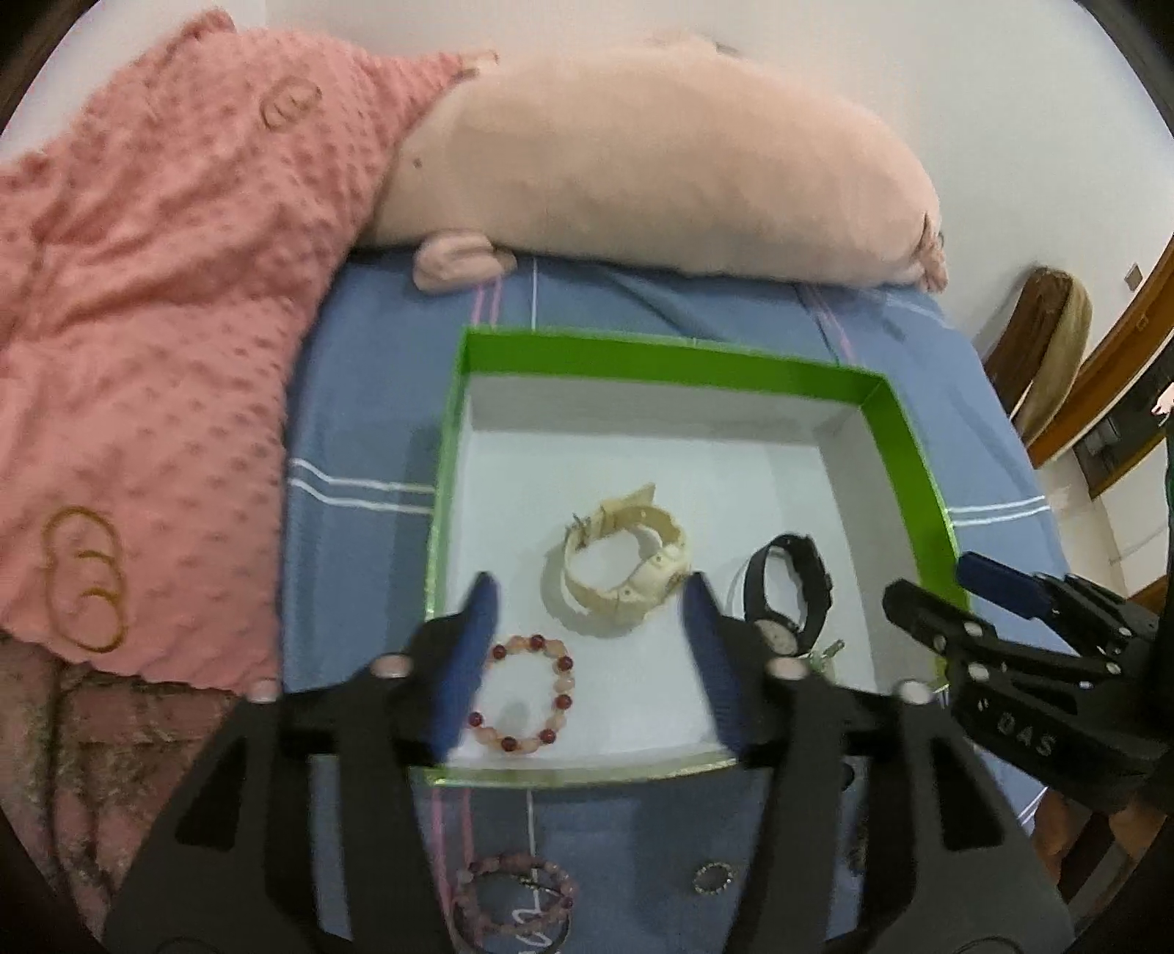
The true width of the cream watch is 66 mm.
Between the long pink plush pillow at pixel x=682, y=157 and the cream watch, the nearer to the camera turns out to be the cream watch.
The distance between the camera and the green-rimmed box comes out to 297 mm.
